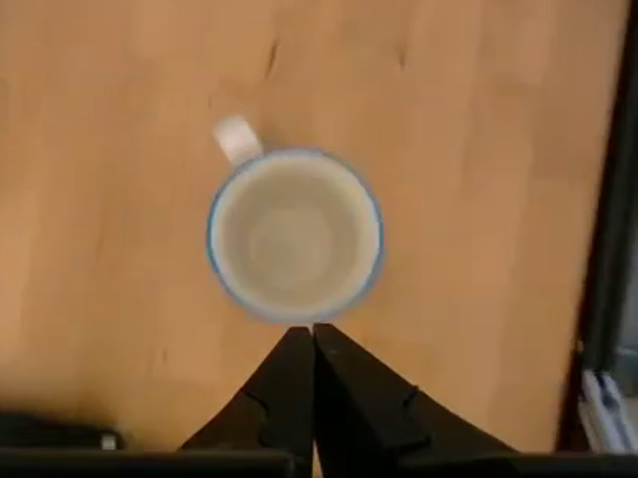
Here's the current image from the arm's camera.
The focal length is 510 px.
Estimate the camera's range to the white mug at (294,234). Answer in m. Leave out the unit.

0.277

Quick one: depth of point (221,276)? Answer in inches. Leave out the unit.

10.6

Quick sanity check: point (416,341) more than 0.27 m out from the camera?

yep

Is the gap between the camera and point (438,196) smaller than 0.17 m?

nope

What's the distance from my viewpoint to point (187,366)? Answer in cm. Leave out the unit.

35.8

